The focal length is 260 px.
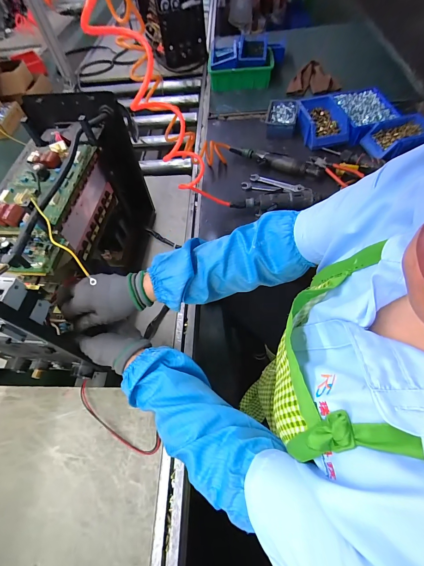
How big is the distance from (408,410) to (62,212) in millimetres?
493

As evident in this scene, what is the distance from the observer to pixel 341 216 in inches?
12.28

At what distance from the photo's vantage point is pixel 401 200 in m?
0.243

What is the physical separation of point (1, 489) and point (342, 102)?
123.6 cm

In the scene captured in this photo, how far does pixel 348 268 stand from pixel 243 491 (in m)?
0.262

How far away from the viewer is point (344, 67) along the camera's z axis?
115.5 cm

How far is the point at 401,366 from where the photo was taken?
0.180 metres

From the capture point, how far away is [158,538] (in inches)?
15.56

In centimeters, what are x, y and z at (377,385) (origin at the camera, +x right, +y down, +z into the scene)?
(10.9, 6.8, 17.4)

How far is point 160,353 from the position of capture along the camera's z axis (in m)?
0.397

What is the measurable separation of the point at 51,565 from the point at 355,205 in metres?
0.647

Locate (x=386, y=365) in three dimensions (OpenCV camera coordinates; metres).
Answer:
(0.121, 0.057, 0.183)

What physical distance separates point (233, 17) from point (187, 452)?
2.796 m

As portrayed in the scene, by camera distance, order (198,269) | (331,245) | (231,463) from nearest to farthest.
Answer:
1. (231,463)
2. (331,245)
3. (198,269)

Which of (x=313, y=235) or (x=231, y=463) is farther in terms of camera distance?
(x=313, y=235)

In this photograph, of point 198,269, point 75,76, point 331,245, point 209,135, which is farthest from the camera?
point 75,76

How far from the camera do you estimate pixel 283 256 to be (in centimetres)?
37.5

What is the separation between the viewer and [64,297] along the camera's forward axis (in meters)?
0.404

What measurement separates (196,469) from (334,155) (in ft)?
2.754

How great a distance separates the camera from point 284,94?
100.5 cm

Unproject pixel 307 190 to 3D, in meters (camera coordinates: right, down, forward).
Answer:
(0.252, -0.242, 0.693)

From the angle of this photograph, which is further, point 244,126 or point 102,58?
point 102,58

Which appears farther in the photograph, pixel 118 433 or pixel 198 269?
pixel 118 433
